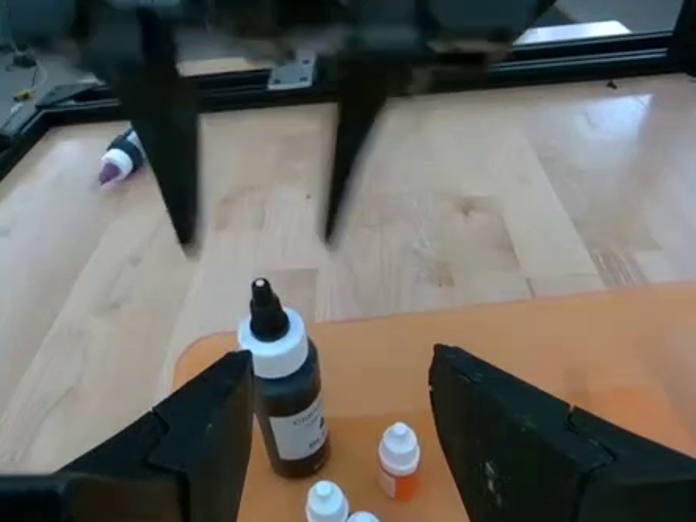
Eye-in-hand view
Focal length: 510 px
Estimate the true distance between pixel (132, 248) and pixel (618, 262). (Unit: mm) No need to be exact. Answer in a sentence.

Measured in 3D, the distance from pixel (132, 248) to pixel (618, 262) is 360 mm.

How far does pixel (618, 262) lie from the point of view of this shot, in mm? No need to be exact. Answer in a sentence.

From the lens, pixel (618, 262) is about 361 mm away.

Compare the depth of pixel (508, 116) and pixel (286, 409). Which is farther? Answer in a sentence.

Between pixel (508, 116) and pixel (286, 409), the greater distance from the camera belongs to pixel (508, 116).

Depth difference? pixel (132, 248) vs. pixel (55, 488). (Unit: mm) No need to be exact. Answer in a sentence.

The depth of pixel (132, 248) exceeds that of pixel (55, 488) by 369 mm.

Work out how far pixel (303, 442) is from the camera's viewpoint. (Unit: mm) No need to be exact. Answer in a sentence.

Measured from the camera, pixel (303, 442) is 226 mm away.

So how far away from us is pixel (532, 209) in this picture, in mm? No need to be exact. Answer in a sentence.

Seen from the camera, pixel (532, 209) lies at a depth of 411 mm.

If I drew a straight line from pixel (532, 209) to pixel (508, 116), how long would it be, in mm? No need to be exact. Answer in a sentence.

The straight-line distance between pixel (532, 209) and pixel (508, 116) is 157 mm.

Kindly provide the distance between pixel (303, 442) and pixel (55, 488). (Unit: mm) No need to be exact. Answer in a sentence.

The distance from pixel (303, 442) to pixel (55, 488) is 204 mm.

